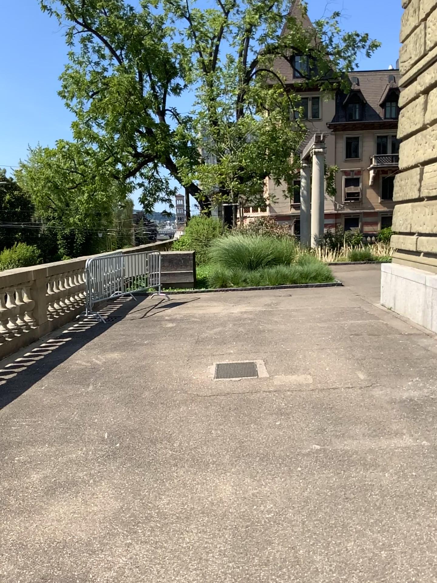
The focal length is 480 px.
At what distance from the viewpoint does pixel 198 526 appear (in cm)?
248

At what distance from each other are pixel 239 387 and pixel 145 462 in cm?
160

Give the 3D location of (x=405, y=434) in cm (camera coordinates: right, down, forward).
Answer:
(129, 103, 333)

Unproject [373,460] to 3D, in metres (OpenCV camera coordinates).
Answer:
(0.98, 1.10, 3.04)

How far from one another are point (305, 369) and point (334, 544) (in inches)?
108

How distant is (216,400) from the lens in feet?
14.1

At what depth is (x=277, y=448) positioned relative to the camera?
3.28 m

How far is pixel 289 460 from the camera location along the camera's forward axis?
312 centimetres

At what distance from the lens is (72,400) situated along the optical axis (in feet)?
14.7

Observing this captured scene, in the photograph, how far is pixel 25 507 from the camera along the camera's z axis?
2.74 m

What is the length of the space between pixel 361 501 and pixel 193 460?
1115mm

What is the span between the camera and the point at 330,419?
371cm

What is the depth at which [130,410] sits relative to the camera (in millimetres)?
4230

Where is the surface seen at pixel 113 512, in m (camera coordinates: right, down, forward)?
(-0.57, 1.25, 2.65)

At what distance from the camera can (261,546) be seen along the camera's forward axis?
2273 millimetres
